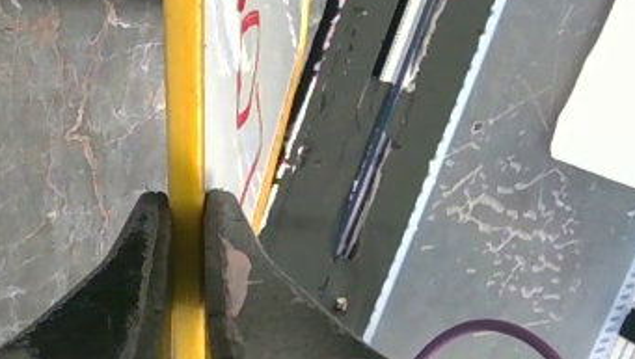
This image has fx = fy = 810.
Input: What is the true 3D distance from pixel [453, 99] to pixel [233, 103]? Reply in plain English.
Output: Taking depth into account, pixel [453, 99] and pixel [233, 103] are 32.1 centimetres apart.
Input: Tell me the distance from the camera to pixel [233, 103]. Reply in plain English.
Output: Pixel [233, 103] appears at a camera distance of 15.8 centimetres.
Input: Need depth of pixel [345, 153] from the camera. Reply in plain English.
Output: Along the camera's viewing axis, pixel [345, 153] is 42.2 centimetres out.
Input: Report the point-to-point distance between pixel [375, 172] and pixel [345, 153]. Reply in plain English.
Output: In the real scene, pixel [375, 172] and pixel [345, 153] are separated by 2.8 centimetres, point to point.
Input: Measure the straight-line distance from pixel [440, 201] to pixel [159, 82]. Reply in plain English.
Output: Measured in 3D, the distance from pixel [440, 201] to pixel [159, 82] is 22.9 centimetres.
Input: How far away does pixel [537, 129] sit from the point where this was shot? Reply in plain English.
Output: The camera depth at pixel [537, 129] is 54.0 centimetres.
